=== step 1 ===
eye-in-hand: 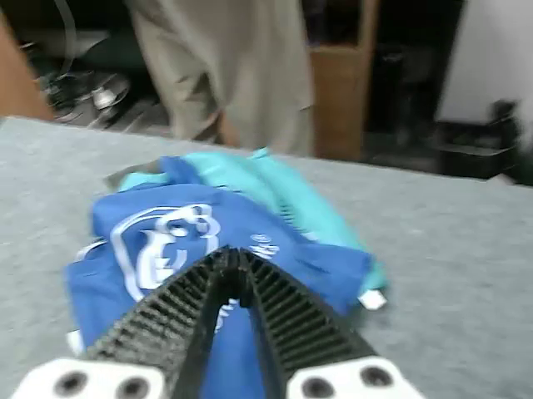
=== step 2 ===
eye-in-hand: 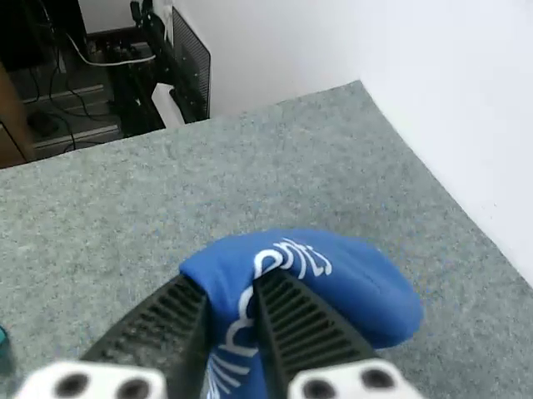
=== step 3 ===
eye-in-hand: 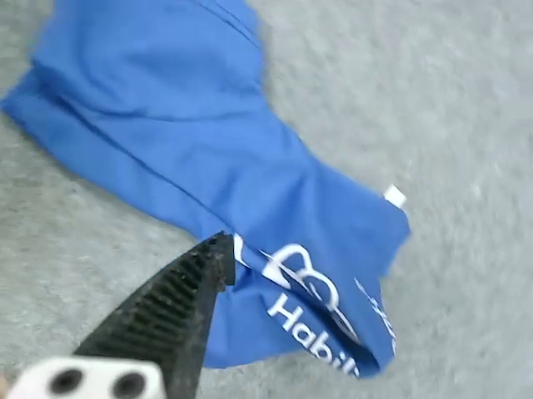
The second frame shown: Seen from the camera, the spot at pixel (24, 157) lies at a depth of forty-six inches.
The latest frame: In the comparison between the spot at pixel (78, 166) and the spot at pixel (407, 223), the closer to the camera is the spot at pixel (78, 166).
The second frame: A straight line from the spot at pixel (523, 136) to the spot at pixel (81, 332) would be eighteen inches long.
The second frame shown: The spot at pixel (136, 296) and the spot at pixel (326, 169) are ten inches apart.
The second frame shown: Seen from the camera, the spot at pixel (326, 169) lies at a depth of eighteen inches.
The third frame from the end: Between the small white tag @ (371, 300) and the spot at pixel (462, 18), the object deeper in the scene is the spot at pixel (462, 18).
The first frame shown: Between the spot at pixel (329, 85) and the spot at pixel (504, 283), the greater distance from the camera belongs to the spot at pixel (329, 85).
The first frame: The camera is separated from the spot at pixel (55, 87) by seventy-two inches.
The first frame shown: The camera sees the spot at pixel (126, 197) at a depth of sixteen inches.
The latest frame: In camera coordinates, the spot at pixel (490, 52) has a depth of twelve inches.
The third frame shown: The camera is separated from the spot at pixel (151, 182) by ten inches.
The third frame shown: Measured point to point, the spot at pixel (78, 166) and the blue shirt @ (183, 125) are three inches apart.
